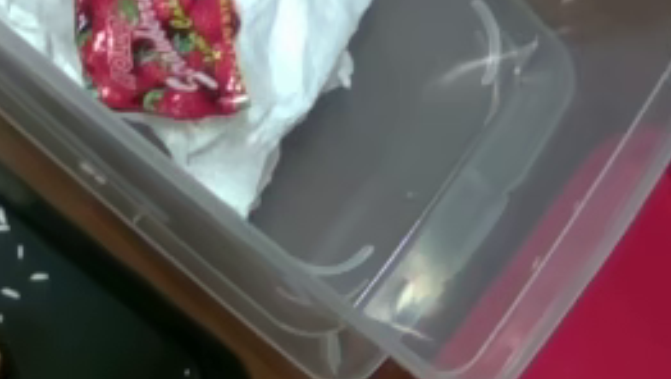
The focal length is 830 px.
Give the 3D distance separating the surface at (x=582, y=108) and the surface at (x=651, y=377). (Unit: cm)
13.6

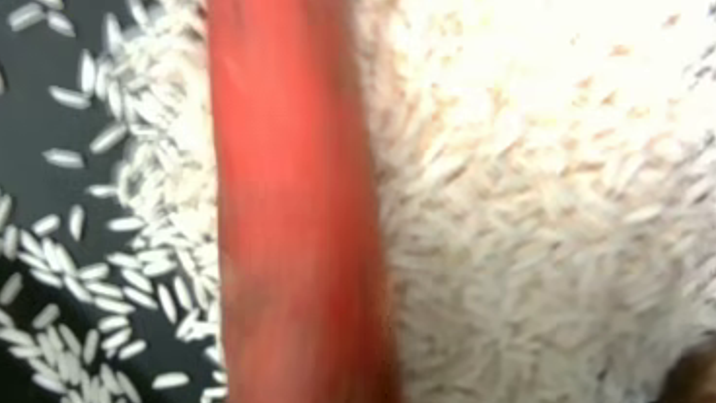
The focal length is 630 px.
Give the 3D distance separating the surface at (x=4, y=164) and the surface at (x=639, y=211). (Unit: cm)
10.5

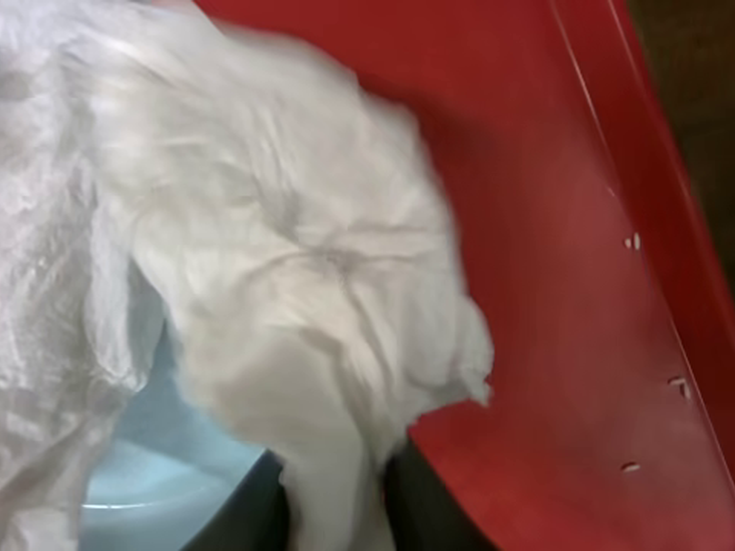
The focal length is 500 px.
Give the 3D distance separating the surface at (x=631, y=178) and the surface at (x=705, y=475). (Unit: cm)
12.4

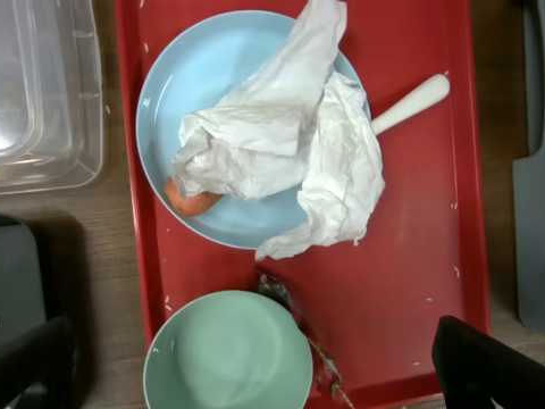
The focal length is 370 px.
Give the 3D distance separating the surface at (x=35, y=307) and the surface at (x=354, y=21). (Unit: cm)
34.9

